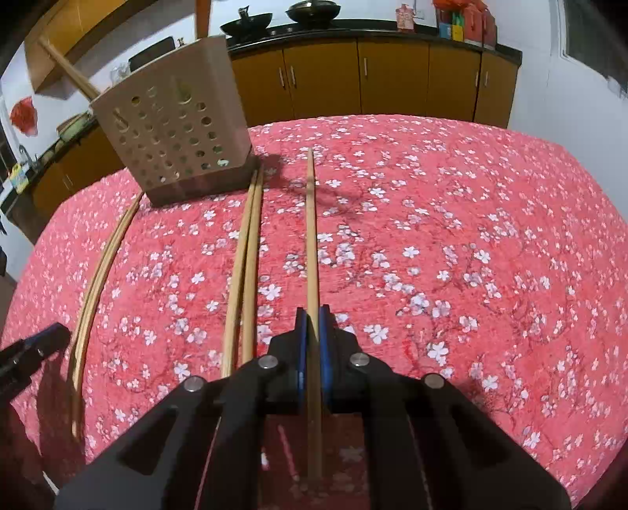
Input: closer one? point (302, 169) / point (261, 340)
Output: point (261, 340)
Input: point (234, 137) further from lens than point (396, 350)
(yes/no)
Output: yes
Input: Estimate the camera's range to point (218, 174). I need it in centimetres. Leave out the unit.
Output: 20.3
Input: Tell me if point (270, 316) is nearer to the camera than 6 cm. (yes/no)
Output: no
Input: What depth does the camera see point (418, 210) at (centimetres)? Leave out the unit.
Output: 17.2
